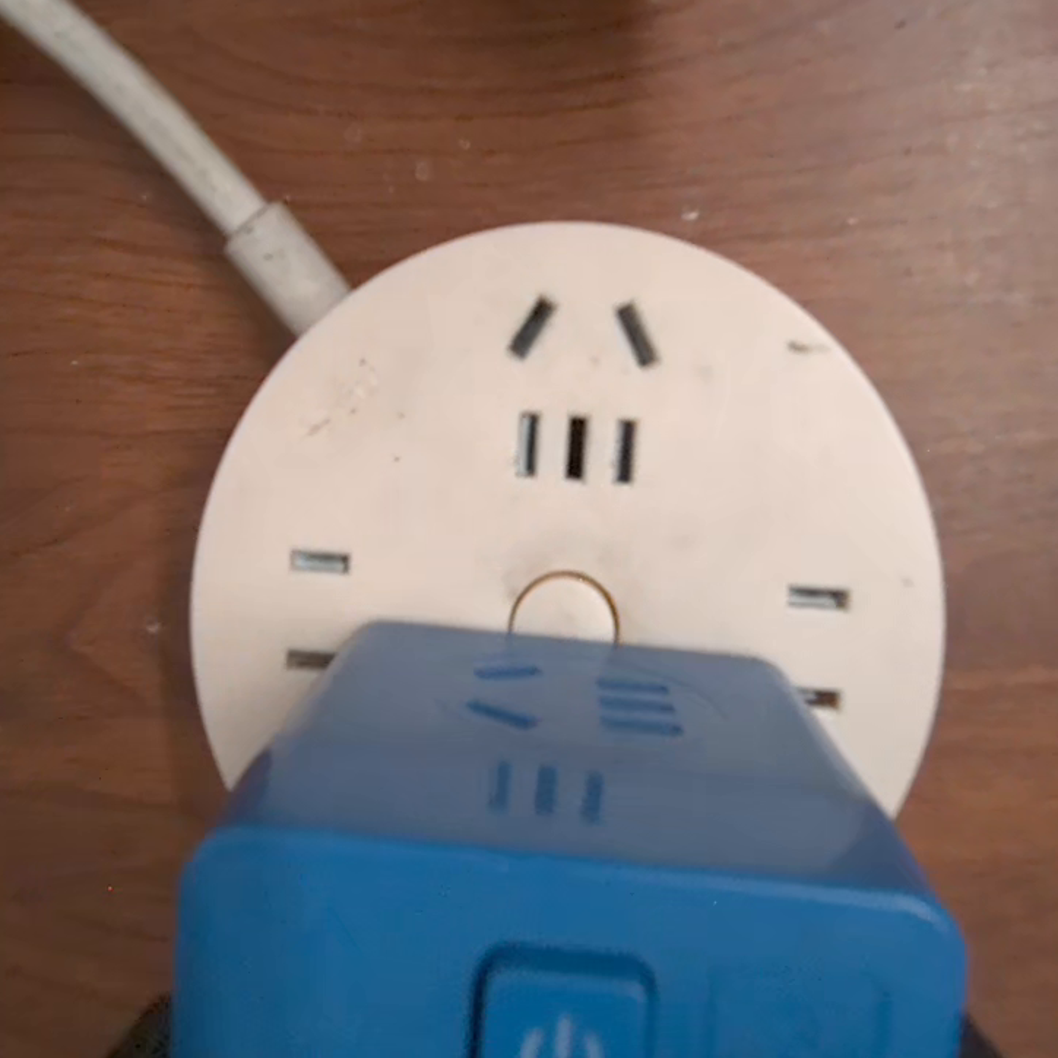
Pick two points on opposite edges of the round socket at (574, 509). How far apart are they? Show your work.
Real span ~ 10.5 cm
Endpoints: (207, 496), (934, 523)
Span in the image = sqrt((934 - 207)**2 + (523 - 496)**2) = 728 px
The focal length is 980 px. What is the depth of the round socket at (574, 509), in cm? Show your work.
Distance from the camera = focal length * real span / span in the image = 980 * 10.5 / 728 = 14.1 cm
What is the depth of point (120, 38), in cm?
15.6
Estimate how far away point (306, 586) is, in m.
0.141
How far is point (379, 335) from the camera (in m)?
0.140
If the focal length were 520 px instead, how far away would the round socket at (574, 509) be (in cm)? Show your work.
Distance from the camera = focal length * real span / span in the image = 520 * 10.5 / 728 = 7.5 cm
